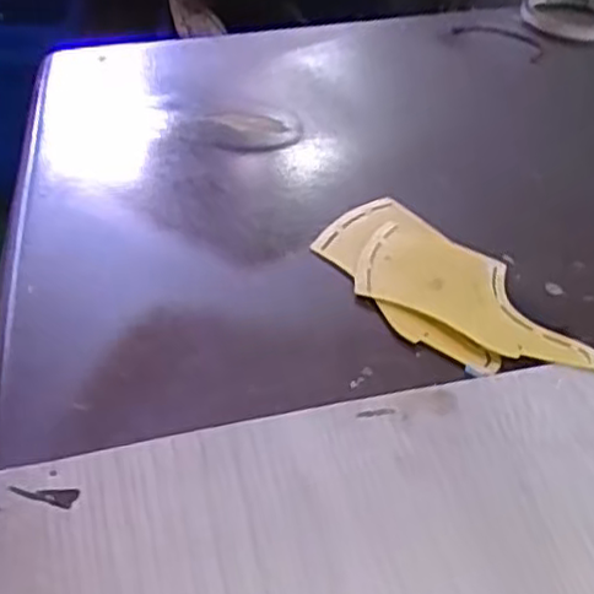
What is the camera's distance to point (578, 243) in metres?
0.494

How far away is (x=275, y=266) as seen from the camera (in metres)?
0.461

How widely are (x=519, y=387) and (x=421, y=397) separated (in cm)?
4.9

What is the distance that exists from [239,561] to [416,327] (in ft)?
0.548

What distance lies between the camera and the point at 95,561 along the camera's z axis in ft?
0.972

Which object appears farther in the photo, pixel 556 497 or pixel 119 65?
pixel 119 65

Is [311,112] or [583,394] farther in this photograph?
[311,112]

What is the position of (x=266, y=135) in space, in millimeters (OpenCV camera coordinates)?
(-20, -108, 577)

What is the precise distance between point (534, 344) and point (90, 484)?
0.221 m

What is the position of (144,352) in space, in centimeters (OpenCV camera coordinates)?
(-7.2, 2.7, 39.4)

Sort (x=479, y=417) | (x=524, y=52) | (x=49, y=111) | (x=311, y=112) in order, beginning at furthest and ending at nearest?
(x=49, y=111)
(x=524, y=52)
(x=311, y=112)
(x=479, y=417)

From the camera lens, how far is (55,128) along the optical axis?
84.4 centimetres

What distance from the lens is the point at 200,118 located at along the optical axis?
596mm

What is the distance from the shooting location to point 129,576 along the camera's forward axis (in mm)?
290

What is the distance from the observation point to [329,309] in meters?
0.434

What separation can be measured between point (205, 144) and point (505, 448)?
0.320m

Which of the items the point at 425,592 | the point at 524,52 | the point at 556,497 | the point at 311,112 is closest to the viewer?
the point at 425,592

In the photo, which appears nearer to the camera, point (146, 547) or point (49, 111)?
point (146, 547)

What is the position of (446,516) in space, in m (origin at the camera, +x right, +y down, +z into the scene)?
(0.060, 0.088, 0.322)

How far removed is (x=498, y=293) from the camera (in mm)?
440

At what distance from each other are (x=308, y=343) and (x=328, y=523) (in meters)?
0.122

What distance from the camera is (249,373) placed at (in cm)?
40.4

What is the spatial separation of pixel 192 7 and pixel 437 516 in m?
1.940
